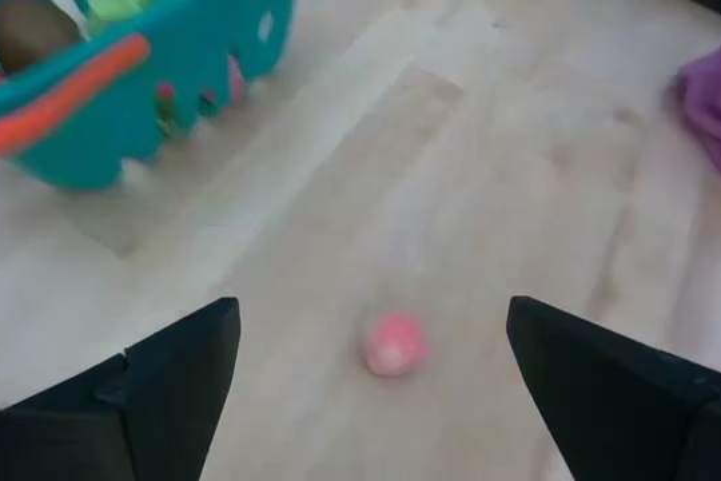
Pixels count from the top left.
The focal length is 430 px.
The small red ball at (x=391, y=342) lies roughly 11 centimeters from the fingertips.
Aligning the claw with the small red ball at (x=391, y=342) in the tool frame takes 2 centimeters to the right and 6 centimeters down.
